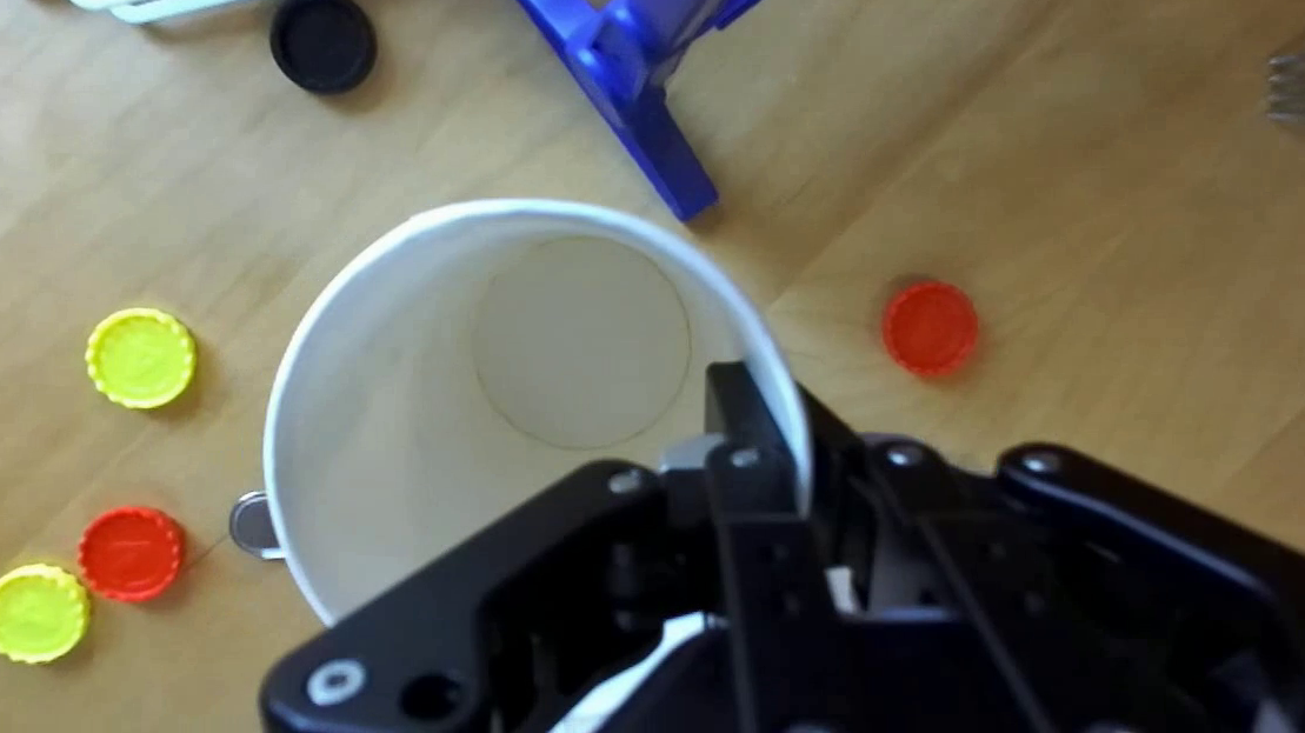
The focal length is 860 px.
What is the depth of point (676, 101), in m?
0.286
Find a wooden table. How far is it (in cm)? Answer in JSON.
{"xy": [1, 215], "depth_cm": 27.4}
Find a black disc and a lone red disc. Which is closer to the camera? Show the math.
Black disc: pixel (324, 42), depth ≈ 26.9 cm
Lone red disc: pixel (932, 328), depth ≈ 29.7 cm
Comparison: 26.9 < 29.7
Closer to the camera: black disc
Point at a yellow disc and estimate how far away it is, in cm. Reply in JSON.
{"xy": [141, 358], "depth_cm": 27.7}
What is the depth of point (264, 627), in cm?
29.4
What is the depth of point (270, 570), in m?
0.292
